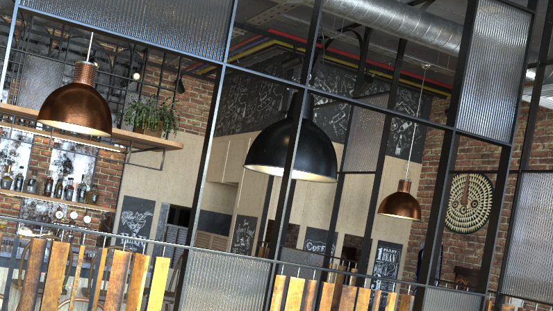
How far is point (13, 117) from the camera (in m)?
6.57
